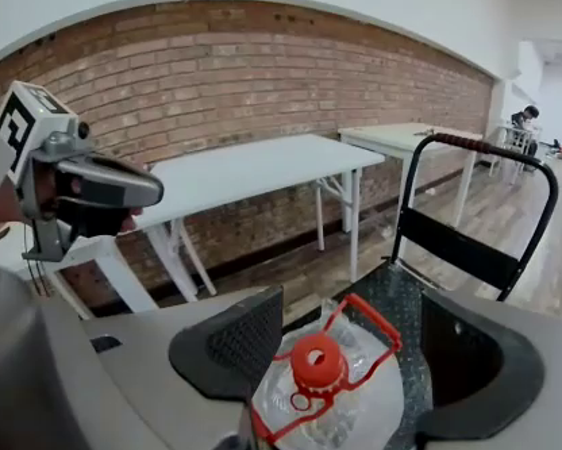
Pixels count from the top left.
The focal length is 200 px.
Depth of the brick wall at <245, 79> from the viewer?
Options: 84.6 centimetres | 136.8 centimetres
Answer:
84.6 centimetres
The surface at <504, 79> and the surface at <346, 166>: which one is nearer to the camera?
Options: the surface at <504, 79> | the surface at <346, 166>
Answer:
the surface at <346, 166>
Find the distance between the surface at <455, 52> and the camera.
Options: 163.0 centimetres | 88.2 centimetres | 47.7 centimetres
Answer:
88.2 centimetres
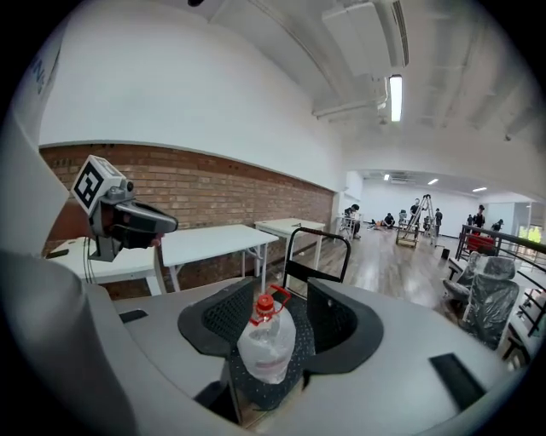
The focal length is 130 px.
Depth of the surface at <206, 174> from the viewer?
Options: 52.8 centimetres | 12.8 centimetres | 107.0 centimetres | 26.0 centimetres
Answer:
107.0 centimetres
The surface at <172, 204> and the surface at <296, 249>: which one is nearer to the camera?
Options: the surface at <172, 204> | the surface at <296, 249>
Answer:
the surface at <172, 204>
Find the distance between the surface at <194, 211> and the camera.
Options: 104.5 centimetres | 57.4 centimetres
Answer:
104.5 centimetres
